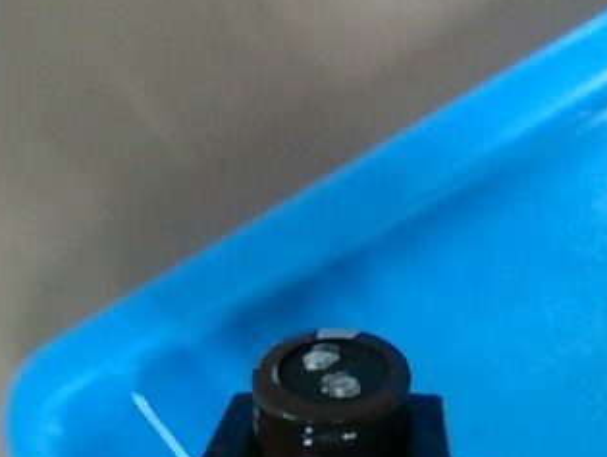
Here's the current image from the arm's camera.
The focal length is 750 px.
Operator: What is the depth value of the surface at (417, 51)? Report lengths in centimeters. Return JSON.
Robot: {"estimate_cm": 17.9}
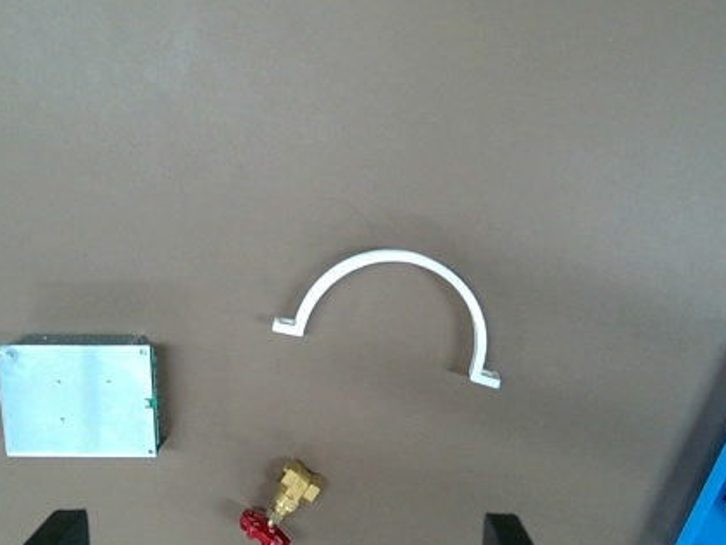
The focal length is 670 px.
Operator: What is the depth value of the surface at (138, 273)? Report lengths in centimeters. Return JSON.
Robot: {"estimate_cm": 56.5}
